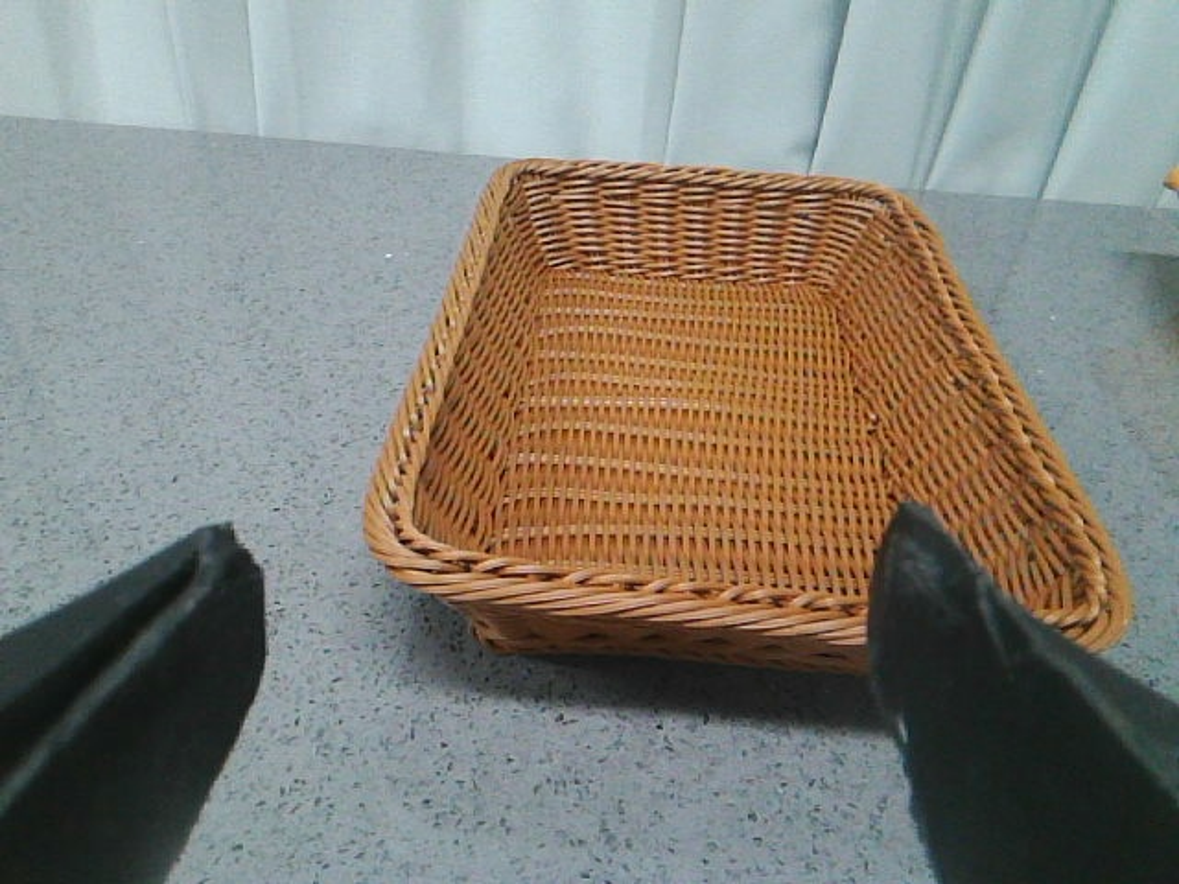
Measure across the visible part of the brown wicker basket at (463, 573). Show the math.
Real size: about 24.2 cm
Edge pixels: (403, 396), (1050, 436)
Size in the image = sqrt((1050 - 403)^2 + (436 - 396)^2) = 648 px
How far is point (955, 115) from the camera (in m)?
0.690
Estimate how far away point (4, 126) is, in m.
0.684
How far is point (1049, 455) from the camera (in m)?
0.334
